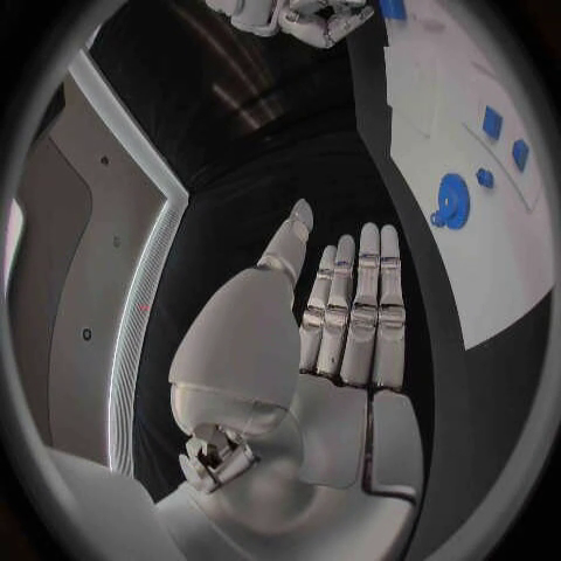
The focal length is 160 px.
Give me the depth of the point at 186,296.
a. 96.8 centimeters b. 48.3 centimeters c. 194.1 centimeters

a. 96.8 centimeters

The point at 257,137 or the point at 189,202, which one's closer?
a. the point at 189,202 b. the point at 257,137

b. the point at 257,137

How do the point at 163,340 and the point at 149,198 compare, which is closer to the camera?
a. the point at 149,198 b. the point at 163,340

b. the point at 163,340

What's the distance to the point at 164,428 from the camera position?
a. 69.0 centimeters b. 46.2 centimeters

a. 69.0 centimeters

Measure the straight-line distance from the point at 149,198 to the point at 186,296.
a. 57.0 centimeters b. 94.9 centimeters

b. 94.9 centimeters

Given 310 centimeters, is the point at 166,215 nearer the camera than that?
a. Yes b. No

a. Yes

Measure the point at 257,137 to the point at 164,428, straight line.
a. 185.9 centimeters b. 266.2 centimeters

a. 185.9 centimeters

